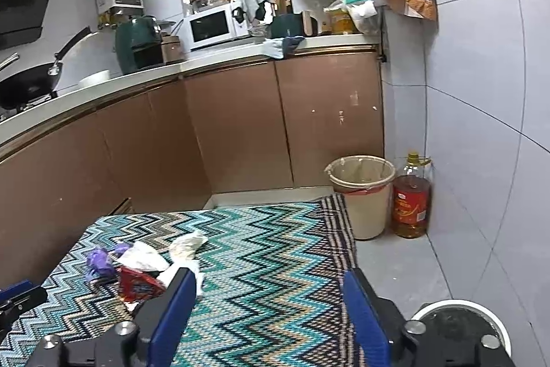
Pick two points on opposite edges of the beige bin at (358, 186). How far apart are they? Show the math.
Physical span ≈ 32.9 cm
Edges: (353, 155), (385, 226)
Apparent span = √((385 - 353)² + (226 - 155)²) = 78 px
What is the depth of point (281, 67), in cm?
109.6
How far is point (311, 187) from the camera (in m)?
1.38
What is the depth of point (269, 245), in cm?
44.1
